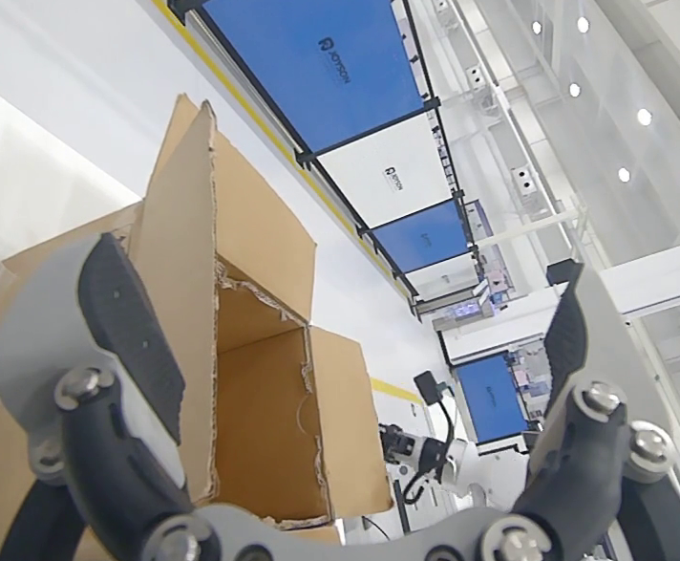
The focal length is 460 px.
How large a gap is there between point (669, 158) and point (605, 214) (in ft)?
3.82

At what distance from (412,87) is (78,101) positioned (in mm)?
2149

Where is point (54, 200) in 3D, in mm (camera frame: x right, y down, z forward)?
(-304, -85, 479)

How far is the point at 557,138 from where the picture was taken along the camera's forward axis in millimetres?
7114

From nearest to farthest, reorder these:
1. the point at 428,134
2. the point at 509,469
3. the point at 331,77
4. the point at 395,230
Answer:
the point at 509,469
the point at 331,77
the point at 428,134
the point at 395,230

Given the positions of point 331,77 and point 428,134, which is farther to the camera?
point 428,134

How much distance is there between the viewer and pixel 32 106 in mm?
1269

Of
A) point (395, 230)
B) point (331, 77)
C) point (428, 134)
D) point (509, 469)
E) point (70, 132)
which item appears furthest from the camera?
point (395, 230)

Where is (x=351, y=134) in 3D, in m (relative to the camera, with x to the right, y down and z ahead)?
(0.091, -1.067, 3.267)

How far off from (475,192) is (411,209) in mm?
3291

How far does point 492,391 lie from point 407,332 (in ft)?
5.94

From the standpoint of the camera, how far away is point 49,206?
470 millimetres

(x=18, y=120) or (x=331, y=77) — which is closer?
(x=18, y=120)

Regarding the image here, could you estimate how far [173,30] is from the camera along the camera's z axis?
85.37 inches

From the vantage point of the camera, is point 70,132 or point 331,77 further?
point 331,77

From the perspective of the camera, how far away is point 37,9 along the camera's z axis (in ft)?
4.51

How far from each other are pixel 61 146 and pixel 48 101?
107.4 centimetres

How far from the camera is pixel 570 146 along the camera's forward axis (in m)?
7.04

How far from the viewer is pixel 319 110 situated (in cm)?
302.8

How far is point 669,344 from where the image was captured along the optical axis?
619.2 cm

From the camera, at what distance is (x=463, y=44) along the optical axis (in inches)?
284.83

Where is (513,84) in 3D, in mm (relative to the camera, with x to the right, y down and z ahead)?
(2932, -3308, 7403)

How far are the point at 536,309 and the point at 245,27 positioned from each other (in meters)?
5.12
